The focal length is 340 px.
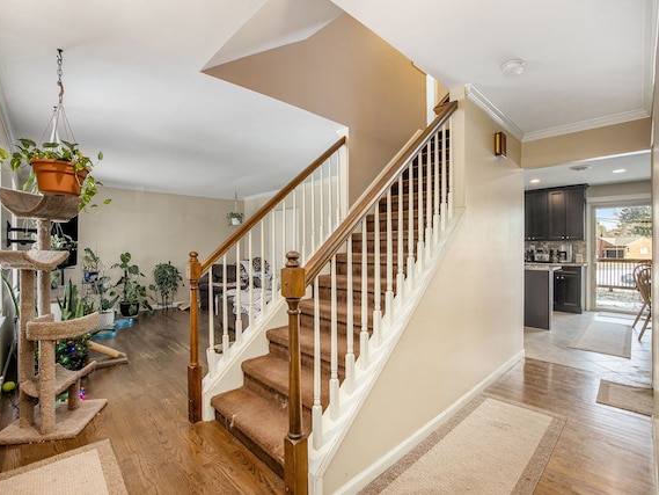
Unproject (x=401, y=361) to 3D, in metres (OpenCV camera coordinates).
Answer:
(0.42, 0.67, 1.97)

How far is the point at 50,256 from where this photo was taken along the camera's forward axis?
6.95 ft

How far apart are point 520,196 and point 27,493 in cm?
442

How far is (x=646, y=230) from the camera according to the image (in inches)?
252

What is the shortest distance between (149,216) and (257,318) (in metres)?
5.38

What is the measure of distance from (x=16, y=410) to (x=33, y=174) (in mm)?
1844

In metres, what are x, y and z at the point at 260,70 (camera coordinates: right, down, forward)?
(-0.55, -1.40, 2.66)

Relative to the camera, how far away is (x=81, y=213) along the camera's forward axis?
6114 millimetres

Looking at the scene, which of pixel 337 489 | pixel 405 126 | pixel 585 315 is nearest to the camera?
pixel 337 489

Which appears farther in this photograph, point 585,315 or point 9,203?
point 585,315

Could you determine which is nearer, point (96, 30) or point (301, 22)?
point (96, 30)

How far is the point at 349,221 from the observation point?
5.84 feet

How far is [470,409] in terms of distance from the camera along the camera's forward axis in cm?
257

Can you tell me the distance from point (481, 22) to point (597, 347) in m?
4.22

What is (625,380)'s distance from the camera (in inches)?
124

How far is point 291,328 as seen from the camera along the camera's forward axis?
4.97ft

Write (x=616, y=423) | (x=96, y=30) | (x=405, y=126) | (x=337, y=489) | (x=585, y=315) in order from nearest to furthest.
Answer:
(x=337, y=489) < (x=96, y=30) < (x=616, y=423) < (x=405, y=126) < (x=585, y=315)

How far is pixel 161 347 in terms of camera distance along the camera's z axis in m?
4.11

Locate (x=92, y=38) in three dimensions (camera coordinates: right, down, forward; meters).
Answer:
(-1.41, -1.24, 1.98)

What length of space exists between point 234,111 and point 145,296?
4.89m

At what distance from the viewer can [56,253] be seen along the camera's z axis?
7.11 ft

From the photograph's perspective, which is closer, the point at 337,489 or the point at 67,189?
the point at 337,489

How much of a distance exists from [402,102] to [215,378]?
3674mm
